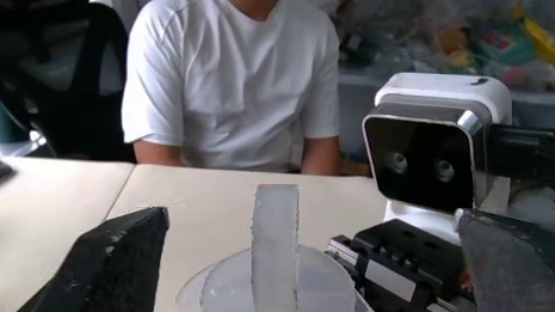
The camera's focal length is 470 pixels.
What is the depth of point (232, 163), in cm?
96.5
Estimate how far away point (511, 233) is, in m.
0.083
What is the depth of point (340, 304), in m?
0.118
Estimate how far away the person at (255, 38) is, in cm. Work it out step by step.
Real span: about 40.2 cm
Edge pixels: (129, 38), (337, 38)
Apparent span = 337 - 129 = 208 px
Distance = focal length * real span / apparent span = 470 * 40.2 / 208 = 90.8 cm
